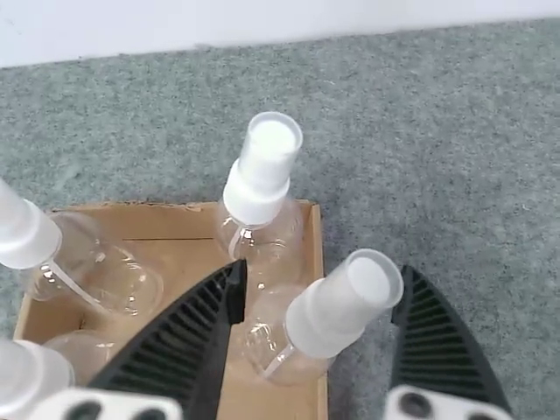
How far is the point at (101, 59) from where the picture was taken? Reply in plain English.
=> The distance from the camera to the point at (101, 59) is 0.392 meters.
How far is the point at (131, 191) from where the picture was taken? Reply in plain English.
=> The distance from the camera to the point at (131, 191) is 0.323 meters.
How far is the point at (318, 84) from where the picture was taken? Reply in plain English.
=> The distance from the camera to the point at (318, 84) is 0.356 meters.
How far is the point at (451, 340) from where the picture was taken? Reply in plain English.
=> The distance from the camera to the point at (451, 340) is 0.096 meters.
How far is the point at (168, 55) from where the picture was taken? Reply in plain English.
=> The distance from the camera to the point at (168, 55) is 0.385 meters.
